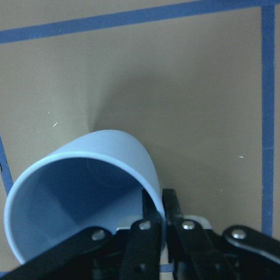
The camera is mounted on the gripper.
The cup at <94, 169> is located 10 centimetres from the end effector's fingertips.
